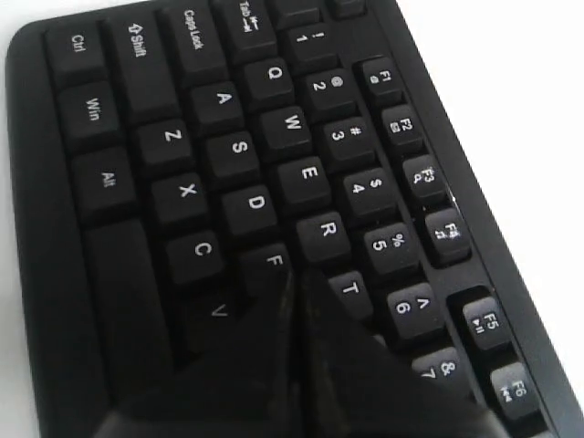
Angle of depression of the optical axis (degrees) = 71
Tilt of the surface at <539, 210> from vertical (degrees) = 90
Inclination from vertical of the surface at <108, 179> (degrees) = 85
